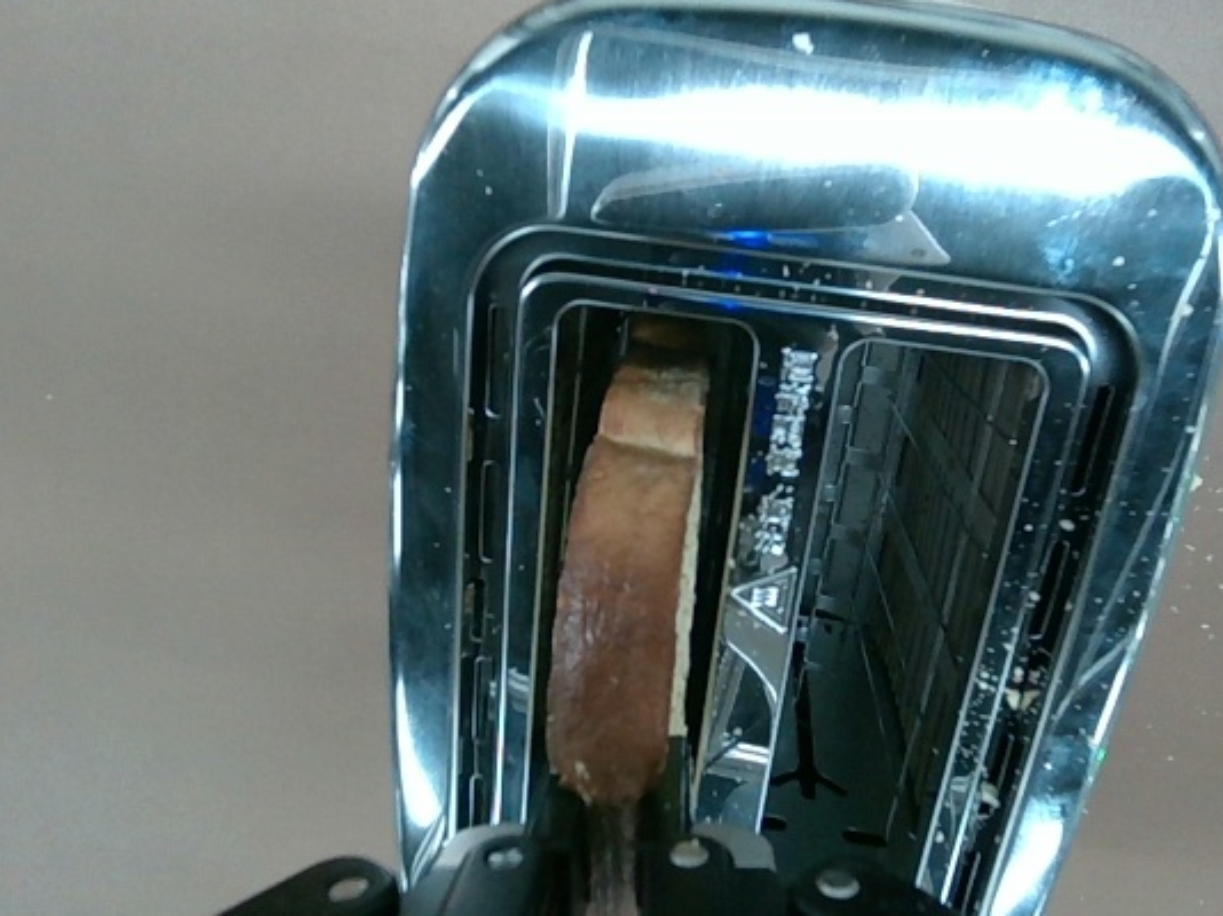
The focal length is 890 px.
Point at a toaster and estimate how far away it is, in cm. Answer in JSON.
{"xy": [933, 225], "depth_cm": 14.6}
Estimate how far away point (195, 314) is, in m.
0.356
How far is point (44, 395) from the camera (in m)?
0.373
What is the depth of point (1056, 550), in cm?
16.5
